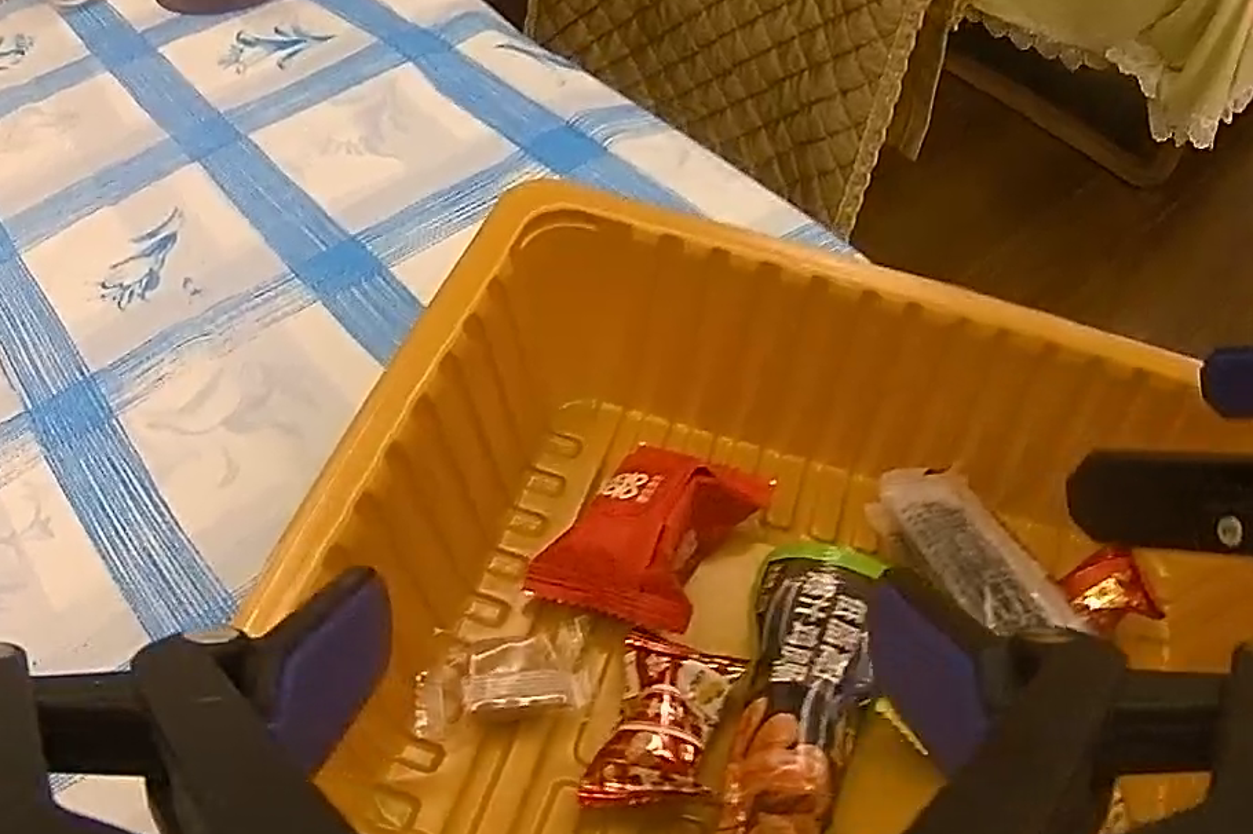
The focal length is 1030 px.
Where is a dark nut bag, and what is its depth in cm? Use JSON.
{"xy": [804, 677], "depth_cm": 25.2}
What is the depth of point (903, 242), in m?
1.618
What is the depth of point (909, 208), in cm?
168.0
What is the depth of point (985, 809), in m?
0.066
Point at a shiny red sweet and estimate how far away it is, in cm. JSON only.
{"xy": [1114, 584], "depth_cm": 28.3}
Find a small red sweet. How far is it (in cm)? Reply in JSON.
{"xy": [667, 719], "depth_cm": 24.9}
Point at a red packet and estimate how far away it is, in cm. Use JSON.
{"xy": [653, 533], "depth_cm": 27.6}
